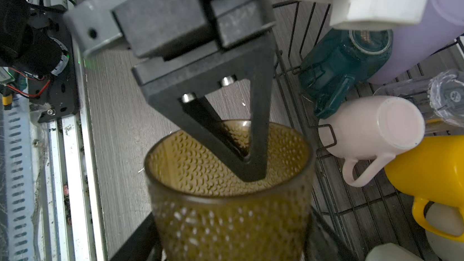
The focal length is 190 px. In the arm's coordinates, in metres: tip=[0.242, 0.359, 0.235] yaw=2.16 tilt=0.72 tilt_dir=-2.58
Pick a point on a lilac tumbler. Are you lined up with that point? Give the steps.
Lilac tumbler: at (453, 4)
Spot straight below the gripper: (229, 213)
Error right in the image ≈ 0.246 m
Error up in the image ≈ 0.175 m
Image right, in the arm's axes = (cos(yaw), sin(yaw)) = (cos(2.16), sin(2.16)) = (-0.556, 0.831)
Image up, in the arm's axes = (-sin(yaw), cos(yaw)) = (-0.831, -0.556)
Move = error right × image right + error up × image up = 0.246 × (-0.556, 0.831) + 0.175 × (-0.831, -0.556) = (-0.282, 0.107) m
Target = tip + move = (0.242, 0.359) + (-0.282, 0.107) = (-0.040, 0.466) m
Length of the move = √((-0.282)² + 0.107²) = 0.302 m
Lined up (within 0.02 m)? 0.302 ≥ 0.02, so no
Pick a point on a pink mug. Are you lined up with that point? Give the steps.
Pink mug: at (379, 123)
Spot straight below the gripper: (229, 213)
Error right in the image ≈ 0.162 m
Error up in the image ≈ 0.057 m
Image right, in the arm's axes = (cos(yaw), sin(yaw)) = (cos(2.16), sin(2.16)) = (-0.556, 0.831)
Image up, in the arm's axes = (-sin(yaw), cos(yaw)) = (-0.831, -0.556)
Move = error right × image right + error up × image up = 0.162 × (-0.556, 0.831) + 0.057 × (-0.831, -0.556) = (-0.137, 0.103) m
Target = tip + move = (0.242, 0.359) + (-0.137, 0.103) = (0.105, 0.462) m
Length of the move = √((-0.137)² + 0.103²) = 0.171 m
Lined up (within 0.02 m)? 0.171 ≥ 0.02, so no
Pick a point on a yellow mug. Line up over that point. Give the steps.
Yellow mug: at (444, 158)
Spot straight below the gripper: (229, 213)
Error right in the image ≈ 0.244 m
Error up in the image ≈ 0.023 m
Image right, in the arm's axes = (cos(yaw), sin(yaw)) = (cos(2.16), sin(2.16)) = (-0.556, 0.831)
Image up, in the arm's axes = (-sin(yaw), cos(yaw)) = (-0.831, -0.556)
Move = error right × image right + error up × image up = 0.244 × (-0.556, 0.831) + 0.023 × (-0.831, -0.556) = (-0.155, 0.190) m
Target = tip + move = (0.242, 0.359) + (-0.155, 0.190) = (0.087, 0.549) m
Length of the move = √((-0.155)² + 0.190²) = 0.245 m
Already lined up (within 0.02 m)? 0.245 ≥ 0.02, so no
